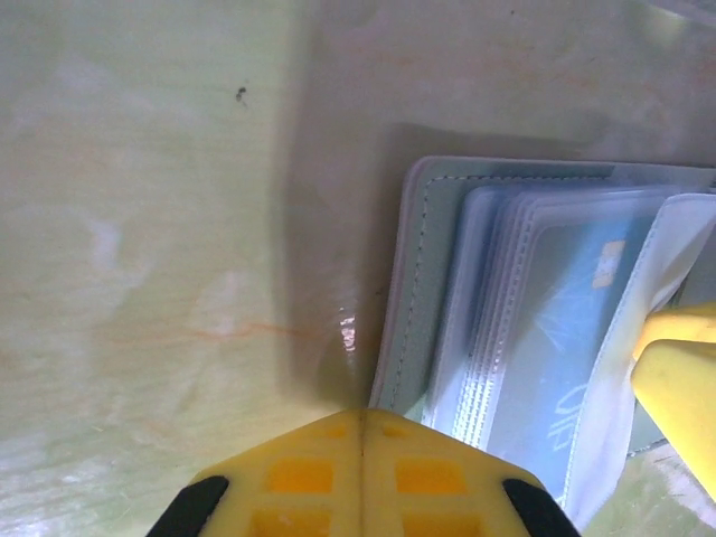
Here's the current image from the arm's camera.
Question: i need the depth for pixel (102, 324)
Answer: approx. 2.6 inches

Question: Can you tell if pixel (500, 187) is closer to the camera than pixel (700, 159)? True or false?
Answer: true

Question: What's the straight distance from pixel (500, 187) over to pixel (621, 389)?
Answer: approx. 3.3 inches

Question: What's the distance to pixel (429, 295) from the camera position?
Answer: approx. 3.5 inches

